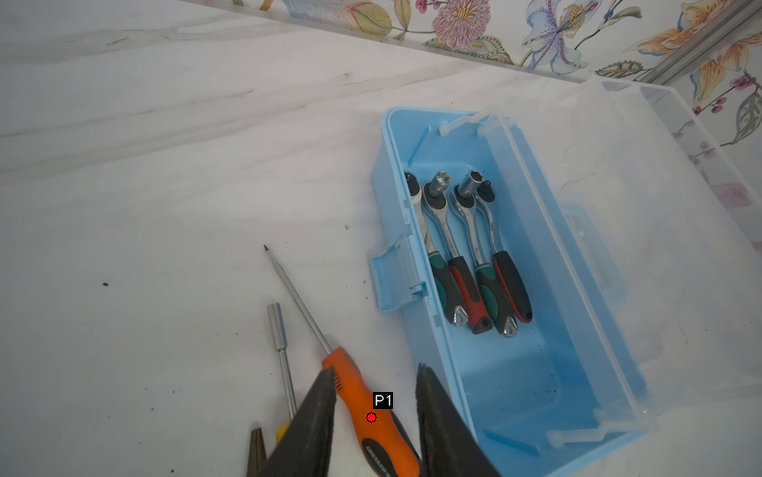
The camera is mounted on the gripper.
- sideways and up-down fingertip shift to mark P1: Left by 0.1 inches; down by 3.9 inches
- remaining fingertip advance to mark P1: 1.9 inches
